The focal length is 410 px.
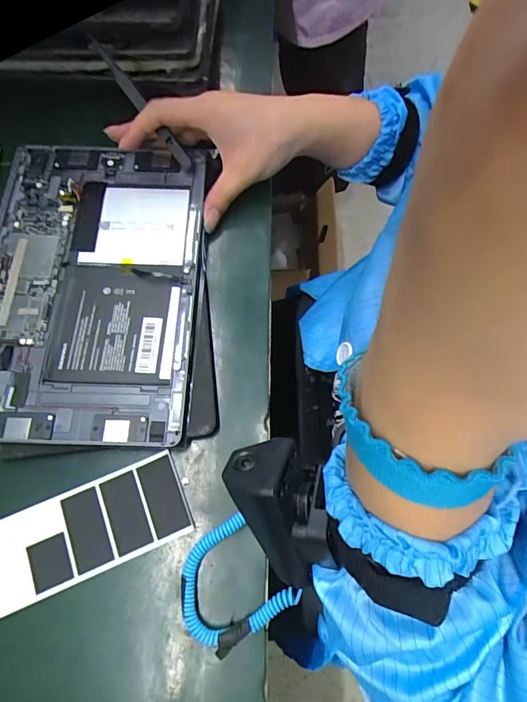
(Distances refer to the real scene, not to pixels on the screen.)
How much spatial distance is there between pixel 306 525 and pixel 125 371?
180 millimetres

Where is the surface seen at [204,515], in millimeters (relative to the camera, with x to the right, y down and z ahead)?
(-40, 111, 276)

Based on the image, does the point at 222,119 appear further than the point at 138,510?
Yes

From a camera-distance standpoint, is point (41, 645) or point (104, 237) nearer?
point (41, 645)

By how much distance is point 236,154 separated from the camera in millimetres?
333

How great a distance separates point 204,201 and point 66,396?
188 mm

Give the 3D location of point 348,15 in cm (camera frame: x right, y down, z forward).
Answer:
(14.2, -56.4, 68.6)

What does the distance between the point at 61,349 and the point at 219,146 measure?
0.662ft

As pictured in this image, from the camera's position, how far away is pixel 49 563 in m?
0.265

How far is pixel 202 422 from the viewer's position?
28.5 centimetres

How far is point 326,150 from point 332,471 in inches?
11.65

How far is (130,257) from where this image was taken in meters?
0.322

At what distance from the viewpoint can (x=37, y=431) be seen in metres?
0.277

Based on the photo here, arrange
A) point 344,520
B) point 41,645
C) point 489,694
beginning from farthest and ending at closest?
point 41,645
point 489,694
point 344,520

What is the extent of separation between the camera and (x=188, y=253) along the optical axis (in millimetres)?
324

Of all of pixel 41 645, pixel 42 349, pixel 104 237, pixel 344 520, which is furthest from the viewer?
pixel 104 237

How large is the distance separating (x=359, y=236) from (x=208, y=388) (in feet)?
3.399

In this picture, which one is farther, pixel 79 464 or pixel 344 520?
pixel 79 464

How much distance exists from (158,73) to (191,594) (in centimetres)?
40.9

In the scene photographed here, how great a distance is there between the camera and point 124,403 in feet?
0.943

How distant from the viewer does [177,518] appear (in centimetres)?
27.4

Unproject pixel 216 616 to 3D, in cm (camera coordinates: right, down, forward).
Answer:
(-3.0, 16.6, 25.6)

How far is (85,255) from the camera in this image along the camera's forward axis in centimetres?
32.2
